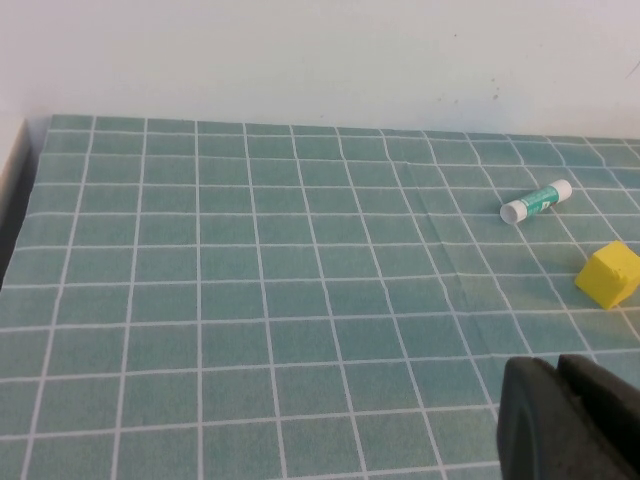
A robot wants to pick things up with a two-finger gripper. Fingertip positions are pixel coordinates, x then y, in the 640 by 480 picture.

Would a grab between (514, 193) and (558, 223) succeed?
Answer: Yes

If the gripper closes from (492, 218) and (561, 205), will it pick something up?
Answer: No

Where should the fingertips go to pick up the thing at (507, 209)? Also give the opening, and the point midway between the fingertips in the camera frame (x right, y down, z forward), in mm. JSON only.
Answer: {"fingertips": [[515, 195], [559, 219]], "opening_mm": 46, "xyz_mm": [204, -39, 580]}

